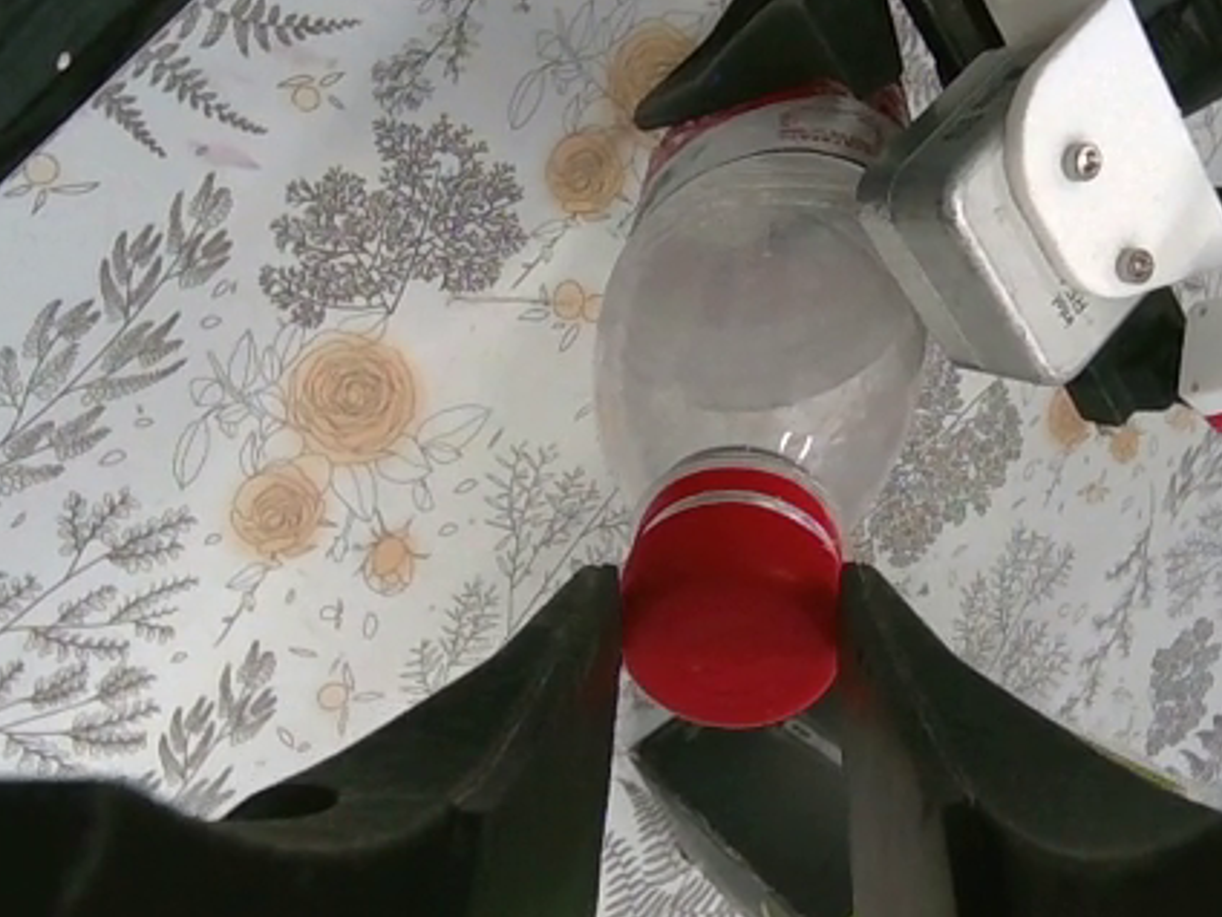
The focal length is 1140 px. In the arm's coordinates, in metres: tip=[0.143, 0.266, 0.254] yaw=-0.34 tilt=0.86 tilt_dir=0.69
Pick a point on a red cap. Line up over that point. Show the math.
Red cap: pixel (733, 560)
Spot straight below the gripper: (728, 590)
Offset right in the image ≈ -0.002 m
Offset up in the image ≈ 0.006 m
Image right, in the arm's axes = (cos(yaw), sin(yaw)) = (cos(-0.34), sin(-0.34)) = (0.943, -0.333)
Image up, in the arm's axes = (-sin(yaw), cos(yaw)) = (0.333, 0.943)
Move = offset right * image right + offset up * image up = -0.002 * (0.943, -0.333) + 0.006 * (0.333, 0.943) = (0.000, 0.006) m
Target = tip + move = (0.143, 0.266) + (0.000, 0.006) = (0.143, 0.272) m
Length of the move = sqrt(0.000^2 + 0.006^2) = 0.006 m
Already lined up (within 0.02 m)? 0.006 < 0.02, so yes
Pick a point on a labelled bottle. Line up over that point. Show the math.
Labelled bottle: pixel (759, 344)
Spot straight below the gripper: (728, 590)
Offset right in the image ≈ 0.027 m
Offset up in the image ≈ 0.029 m
Image right, in the arm's axes = (cos(yaw), sin(yaw)) = (cos(-0.34), sin(-0.34)) = (0.943, -0.333)
Image up, in the arm's axes = (-sin(yaw), cos(yaw)) = (0.333, 0.943)
Move = offset right * image right + offset up * image up = 0.027 * (0.943, -0.333) + 0.029 * (0.333, 0.943) = (0.035, 0.018) m
Target = tip + move = (0.143, 0.266) + (0.035, 0.018) = (0.178, 0.284) m
Length of the move = sqrt(0.035^2 + 0.018^2) = 0.039 m
Already lined up (within 0.02 m)? 0.039 >= 0.02, so no
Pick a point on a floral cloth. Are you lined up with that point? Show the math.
Floral cloth: pixel (208, 459)
Spot straight below the gripper: (728, 590)
Offset right in the image ≈ -0.041 m
Offset up in the image ≈ -0.017 m, after correcting for the viewing angle (in raw pixels, the point is above the landing spot)
Image right, in the arm's axes = (cos(yaw), sin(yaw)) = (cos(-0.34), sin(-0.34)) = (0.943, -0.333)
Image up, in the arm's axes = (-sin(yaw), cos(yaw)) = (0.333, 0.943)
Move = offset right * image right + offset up * image up = -0.041 * (0.943, -0.333) + (-0.017) * (0.333, 0.943) = (-0.044, -0.002) m
Target = tip + move = (0.143, 0.266) + (-0.044, -0.002) = (0.099, 0.264) m
Length of the move = sqrt((-0.044)^2 + (-0.002)^2) = 0.044 m
Lined up (within 0.02 m)? 0.044 >= 0.02, so no
